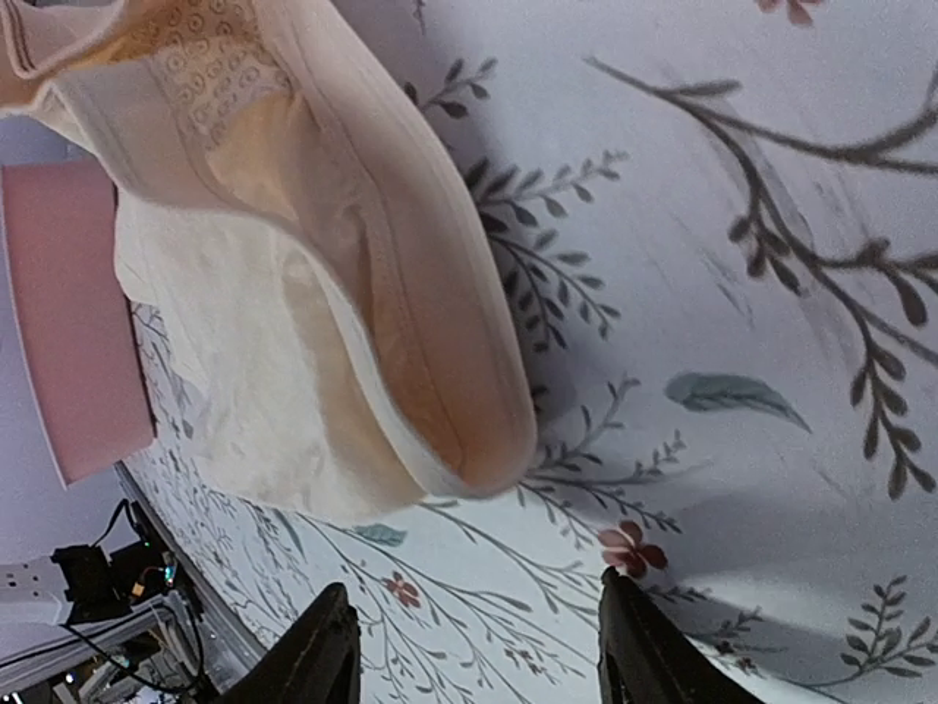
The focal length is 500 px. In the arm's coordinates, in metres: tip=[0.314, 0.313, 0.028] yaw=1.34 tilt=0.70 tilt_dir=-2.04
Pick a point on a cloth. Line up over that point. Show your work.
Cloth: pixel (301, 235)
Spot straight below the gripper: (533, 554)
Error right in the image ≈ -0.040 m
Error up in the image ≈ 0.073 m
Image right, in the arm's axes = (cos(yaw), sin(yaw)) = (cos(1.34), sin(1.34)) = (0.229, 0.973)
Image up, in the arm's axes = (-sin(yaw), cos(yaw)) = (-0.973, 0.229)
Move = error right × image right + error up × image up = -0.040 × (0.229, 0.973) + 0.073 × (-0.973, 0.229) = (-0.080, -0.022) m
Target = tip + move = (0.314, 0.313) + (-0.080, -0.022) = (0.234, 0.291) m
Length of the move = √((-0.080)² + (-0.022)²) = 0.083 m
Lined up before moving (within 0.02 m)? 0.083 ≥ 0.02, so no
